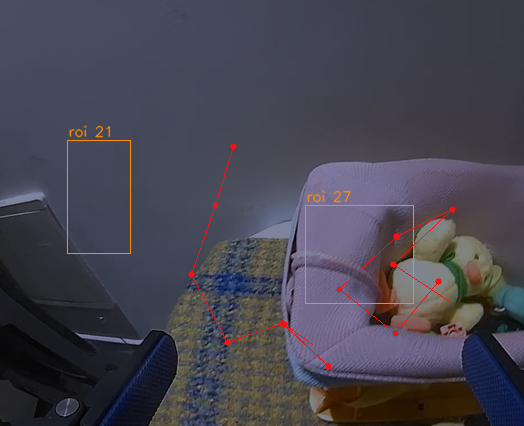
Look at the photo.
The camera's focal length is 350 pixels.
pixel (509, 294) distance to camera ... 25.5 centimeters
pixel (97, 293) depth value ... 67.7 centimeters
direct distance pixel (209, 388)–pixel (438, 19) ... 44.0 centimeters
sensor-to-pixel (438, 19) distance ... 28.8 centimeters
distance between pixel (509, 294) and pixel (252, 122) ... 33.1 centimeters
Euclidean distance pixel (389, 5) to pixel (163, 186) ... 36.2 centimeters
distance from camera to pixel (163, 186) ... 47.2 centimeters
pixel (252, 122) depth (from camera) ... 39.9 centimeters
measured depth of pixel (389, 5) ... 29.0 centimeters
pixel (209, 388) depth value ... 30.5 centimeters
